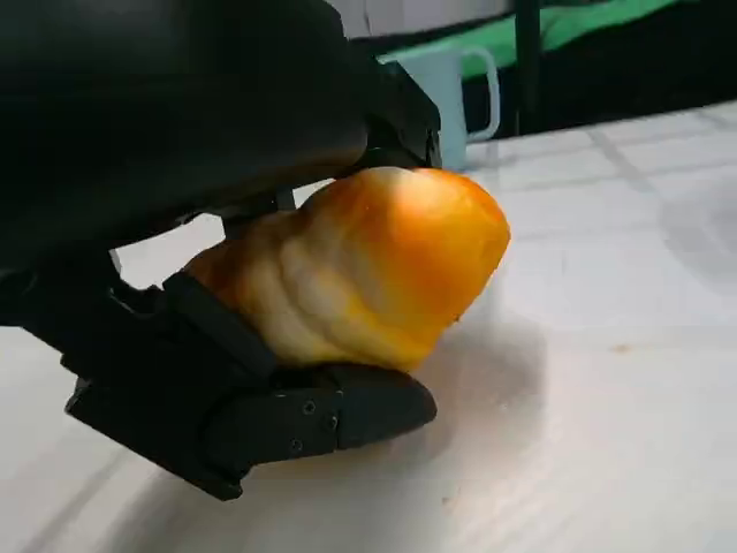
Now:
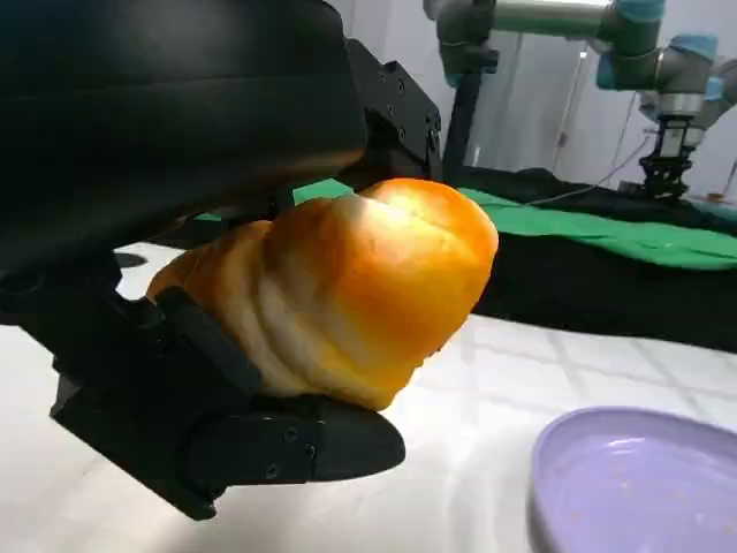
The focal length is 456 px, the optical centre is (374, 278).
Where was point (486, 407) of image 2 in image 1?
[663, 181]
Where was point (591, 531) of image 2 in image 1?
out of view
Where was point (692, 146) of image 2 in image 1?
out of view
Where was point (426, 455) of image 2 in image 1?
[619, 228]
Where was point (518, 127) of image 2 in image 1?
out of view
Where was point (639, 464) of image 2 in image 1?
out of view
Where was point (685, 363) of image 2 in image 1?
out of view
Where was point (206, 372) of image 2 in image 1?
on the gripper
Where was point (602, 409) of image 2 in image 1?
out of view
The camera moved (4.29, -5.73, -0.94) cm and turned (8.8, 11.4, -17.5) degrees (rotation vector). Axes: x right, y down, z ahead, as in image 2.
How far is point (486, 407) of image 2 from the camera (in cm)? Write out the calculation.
Match in image 1: (663, 181)
Lens distortion: small
Corrected for the turn = (663, 181) rotated by (-8.8, -11.4, 17.5) degrees = (552, 326)
Parallax in y = 326 - 407 = -81 px
Pixels from centre = 326 - 278 = 48 px
Depth = (focal length * move down - pixels from centre * move ahead) / parallax = (456 * (-5.73) - 48 * (-0.94)) / (-81) = (-2612.88 - (-45.12)) / (-81) = -2567.76 / (-81) = 31.7 cm
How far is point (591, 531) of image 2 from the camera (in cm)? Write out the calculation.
Match in image 1: out of view, so can't triangulate
Depth by eye: about 20.5 cm
